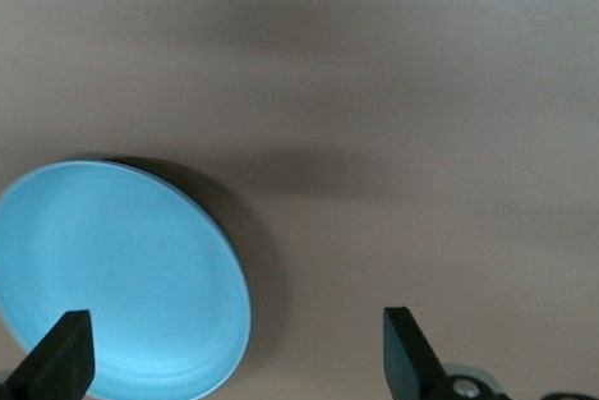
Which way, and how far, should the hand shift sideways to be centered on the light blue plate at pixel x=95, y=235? left: 4.6 inches
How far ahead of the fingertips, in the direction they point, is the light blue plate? 7.6 inches
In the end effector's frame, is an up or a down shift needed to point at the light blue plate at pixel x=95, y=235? down
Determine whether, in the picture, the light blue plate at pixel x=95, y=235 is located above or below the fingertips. above
